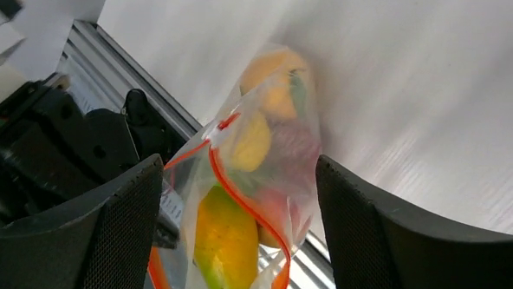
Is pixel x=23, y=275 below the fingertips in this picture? Yes.
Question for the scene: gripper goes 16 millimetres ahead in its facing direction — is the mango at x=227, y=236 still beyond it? Yes.
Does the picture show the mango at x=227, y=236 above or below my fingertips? Below.
